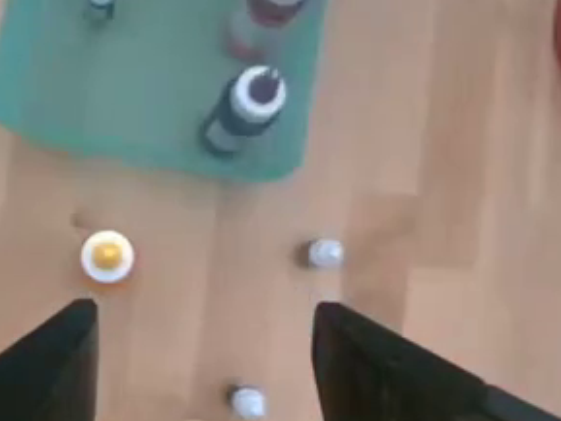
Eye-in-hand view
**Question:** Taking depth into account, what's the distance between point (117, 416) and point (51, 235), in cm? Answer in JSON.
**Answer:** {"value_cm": 12.3}

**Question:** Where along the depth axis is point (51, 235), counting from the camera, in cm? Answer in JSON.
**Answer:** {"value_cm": 38.9}

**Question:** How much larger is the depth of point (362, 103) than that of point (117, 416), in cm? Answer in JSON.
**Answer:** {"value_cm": 7.7}

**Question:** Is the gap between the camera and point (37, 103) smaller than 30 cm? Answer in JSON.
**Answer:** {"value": false}

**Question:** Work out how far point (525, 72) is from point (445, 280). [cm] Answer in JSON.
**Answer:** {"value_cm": 16.2}

